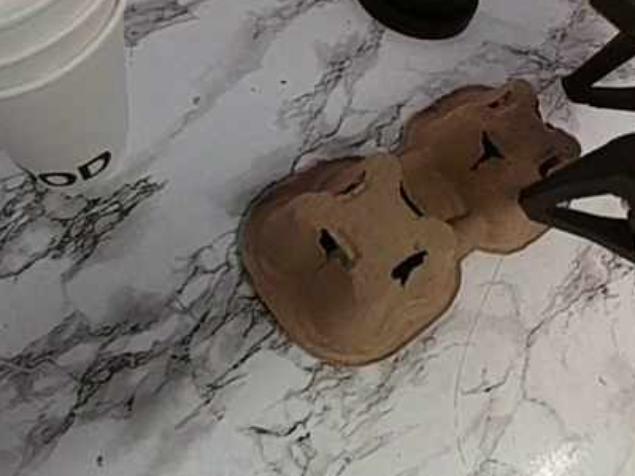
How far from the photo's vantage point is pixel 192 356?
0.819 feet

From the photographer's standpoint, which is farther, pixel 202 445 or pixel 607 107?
pixel 607 107

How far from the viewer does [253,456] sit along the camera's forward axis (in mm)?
237

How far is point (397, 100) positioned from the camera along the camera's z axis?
32.3cm

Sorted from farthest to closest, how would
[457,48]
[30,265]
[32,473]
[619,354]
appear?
[457,48] → [619,354] → [30,265] → [32,473]

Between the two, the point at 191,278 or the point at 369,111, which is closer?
the point at 191,278

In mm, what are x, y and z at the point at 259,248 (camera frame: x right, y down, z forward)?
(-28, 5, 260)

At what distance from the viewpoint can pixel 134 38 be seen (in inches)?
12.16

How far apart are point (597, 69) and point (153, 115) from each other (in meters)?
0.247

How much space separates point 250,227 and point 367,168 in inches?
2.62

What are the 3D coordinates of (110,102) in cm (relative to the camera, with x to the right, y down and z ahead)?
(-9.2, -6.1, 22.2)

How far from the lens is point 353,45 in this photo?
1.091ft

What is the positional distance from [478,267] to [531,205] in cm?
6.9

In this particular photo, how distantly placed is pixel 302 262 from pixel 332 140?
0.092 m

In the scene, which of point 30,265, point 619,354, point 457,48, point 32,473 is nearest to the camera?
point 32,473

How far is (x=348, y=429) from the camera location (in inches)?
9.79

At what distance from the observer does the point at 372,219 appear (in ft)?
0.772

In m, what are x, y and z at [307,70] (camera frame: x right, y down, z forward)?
(-0.007, -0.103, 0.319)

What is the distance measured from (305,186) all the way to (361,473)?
0.484 ft

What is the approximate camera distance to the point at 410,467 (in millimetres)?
246

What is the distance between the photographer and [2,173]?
0.265 meters

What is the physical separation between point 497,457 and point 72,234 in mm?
252

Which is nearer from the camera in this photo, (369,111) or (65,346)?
(65,346)
